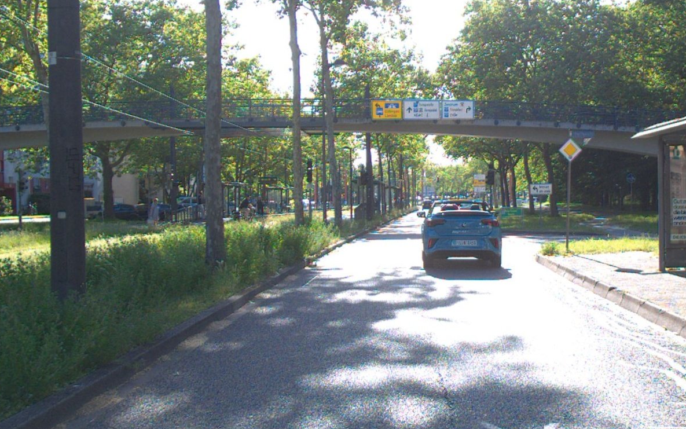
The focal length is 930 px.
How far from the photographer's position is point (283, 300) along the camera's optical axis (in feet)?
46.7

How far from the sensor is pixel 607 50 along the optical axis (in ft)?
184

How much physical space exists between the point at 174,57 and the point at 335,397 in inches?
2294

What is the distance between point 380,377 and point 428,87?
5410 centimetres

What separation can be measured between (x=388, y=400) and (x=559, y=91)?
5119 cm

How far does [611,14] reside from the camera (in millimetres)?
64664

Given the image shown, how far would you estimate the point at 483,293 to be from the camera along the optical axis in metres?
15.1

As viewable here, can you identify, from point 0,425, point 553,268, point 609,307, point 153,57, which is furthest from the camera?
point 153,57

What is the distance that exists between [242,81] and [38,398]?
192 ft

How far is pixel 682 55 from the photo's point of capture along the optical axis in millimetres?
56747

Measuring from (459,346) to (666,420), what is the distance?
3.44 meters

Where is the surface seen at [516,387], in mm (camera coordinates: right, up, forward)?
(1423, -1355, 7595)

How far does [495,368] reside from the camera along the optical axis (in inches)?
327

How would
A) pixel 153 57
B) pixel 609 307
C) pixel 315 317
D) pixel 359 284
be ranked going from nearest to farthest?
pixel 315 317
pixel 609 307
pixel 359 284
pixel 153 57

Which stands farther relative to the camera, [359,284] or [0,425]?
[359,284]

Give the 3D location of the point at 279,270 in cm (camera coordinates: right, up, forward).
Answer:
(-117, -100, 1766)

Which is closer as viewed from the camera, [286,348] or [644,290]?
[286,348]

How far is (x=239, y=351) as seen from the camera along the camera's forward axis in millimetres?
9458

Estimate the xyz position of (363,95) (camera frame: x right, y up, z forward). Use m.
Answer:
(1.33, 7.20, 59.38)

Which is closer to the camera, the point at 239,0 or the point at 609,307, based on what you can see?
the point at 609,307

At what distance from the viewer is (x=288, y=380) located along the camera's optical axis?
7917 mm

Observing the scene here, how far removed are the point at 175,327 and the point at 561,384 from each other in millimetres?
4357

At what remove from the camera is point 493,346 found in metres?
9.60
